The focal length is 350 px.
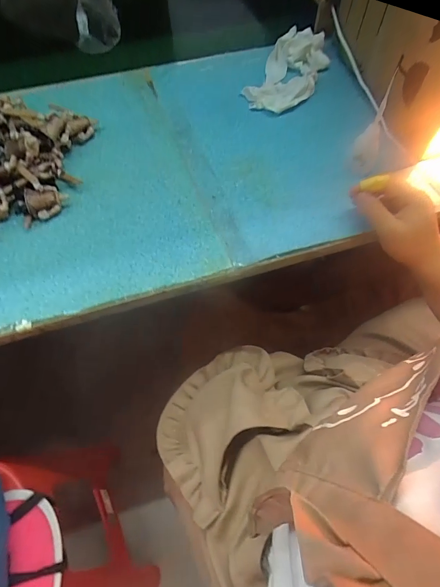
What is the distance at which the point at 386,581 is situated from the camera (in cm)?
12.3

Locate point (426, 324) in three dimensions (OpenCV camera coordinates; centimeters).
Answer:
(31.3, 4.7, 53.0)

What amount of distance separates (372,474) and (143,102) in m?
0.567

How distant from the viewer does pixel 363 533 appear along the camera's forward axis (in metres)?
0.150

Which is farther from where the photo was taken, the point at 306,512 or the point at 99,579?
the point at 99,579

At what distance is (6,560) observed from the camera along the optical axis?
46.6 cm

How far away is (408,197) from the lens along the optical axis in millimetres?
377

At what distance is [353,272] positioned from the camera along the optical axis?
0.606 m

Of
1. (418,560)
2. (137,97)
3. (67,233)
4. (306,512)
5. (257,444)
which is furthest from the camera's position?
(137,97)

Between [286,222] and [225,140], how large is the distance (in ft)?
0.569

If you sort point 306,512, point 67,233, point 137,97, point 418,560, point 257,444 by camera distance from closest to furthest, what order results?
point 418,560 → point 306,512 → point 257,444 → point 67,233 → point 137,97

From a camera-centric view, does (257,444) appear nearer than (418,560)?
No

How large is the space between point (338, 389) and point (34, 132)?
1.598 feet

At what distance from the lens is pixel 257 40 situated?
759 millimetres

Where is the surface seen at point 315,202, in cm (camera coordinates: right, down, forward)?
(12.3, -11.6, 44.9)

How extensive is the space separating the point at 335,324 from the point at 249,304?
0.517ft

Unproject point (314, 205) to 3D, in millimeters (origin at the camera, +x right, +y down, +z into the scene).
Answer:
(120, -112, 446)

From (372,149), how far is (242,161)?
168 millimetres

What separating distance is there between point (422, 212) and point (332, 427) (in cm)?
25.6

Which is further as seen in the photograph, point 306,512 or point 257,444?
point 257,444

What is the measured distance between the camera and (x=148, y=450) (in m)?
0.952

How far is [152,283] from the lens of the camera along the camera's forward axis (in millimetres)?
392

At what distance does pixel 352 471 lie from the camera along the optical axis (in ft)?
0.658
